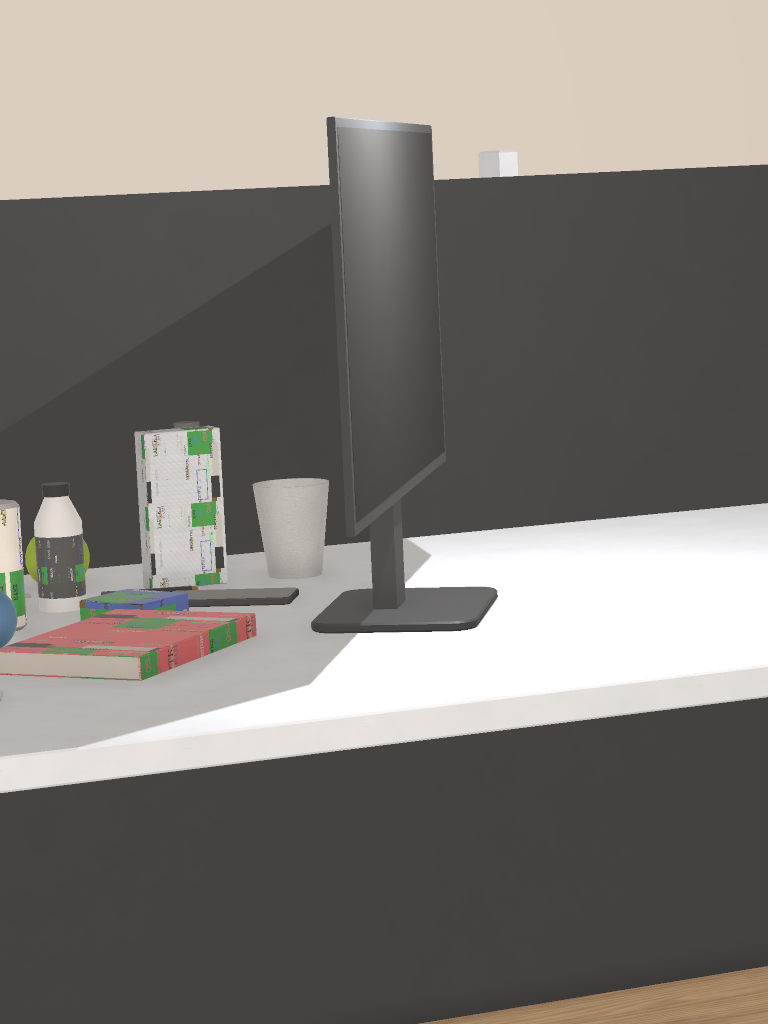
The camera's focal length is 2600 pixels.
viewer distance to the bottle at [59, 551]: 280 centimeters
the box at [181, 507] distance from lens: 293 centimeters
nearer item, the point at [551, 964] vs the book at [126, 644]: the book at [126, 644]
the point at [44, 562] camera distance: 281 centimeters
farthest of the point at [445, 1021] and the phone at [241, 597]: the point at [445, 1021]
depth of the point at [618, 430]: 352 centimeters
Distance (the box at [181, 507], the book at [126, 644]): 49 centimeters
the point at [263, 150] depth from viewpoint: 553 centimeters
